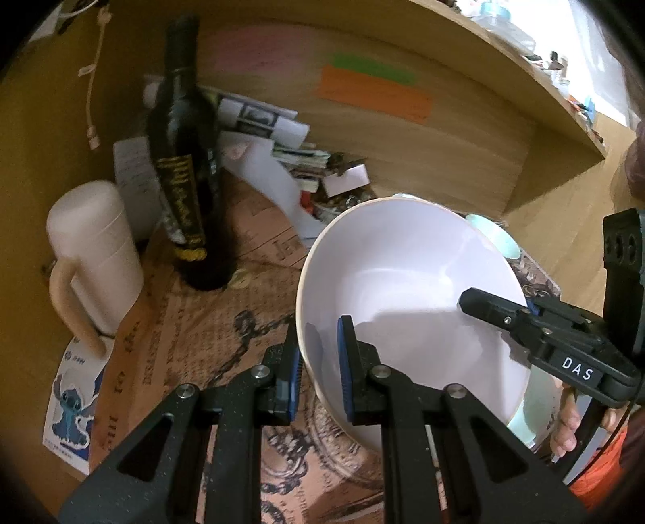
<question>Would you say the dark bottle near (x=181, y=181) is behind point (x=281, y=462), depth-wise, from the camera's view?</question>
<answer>yes</answer>
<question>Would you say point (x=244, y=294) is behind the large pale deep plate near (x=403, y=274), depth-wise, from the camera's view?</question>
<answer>yes</answer>
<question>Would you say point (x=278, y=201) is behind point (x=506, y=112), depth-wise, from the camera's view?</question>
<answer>no</answer>
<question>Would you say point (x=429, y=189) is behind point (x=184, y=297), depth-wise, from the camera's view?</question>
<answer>yes</answer>
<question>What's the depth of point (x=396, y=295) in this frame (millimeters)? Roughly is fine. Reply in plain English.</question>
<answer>From the look of it, point (x=396, y=295) is 166 mm from the camera.</answer>
